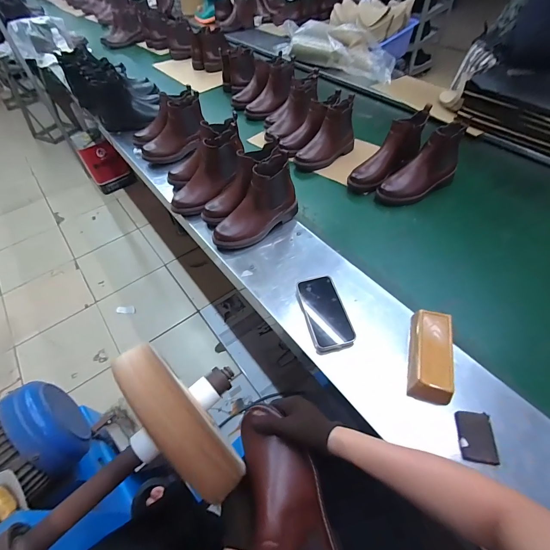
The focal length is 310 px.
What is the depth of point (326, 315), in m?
0.625
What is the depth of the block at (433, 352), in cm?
54.7
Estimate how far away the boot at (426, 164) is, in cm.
85.1
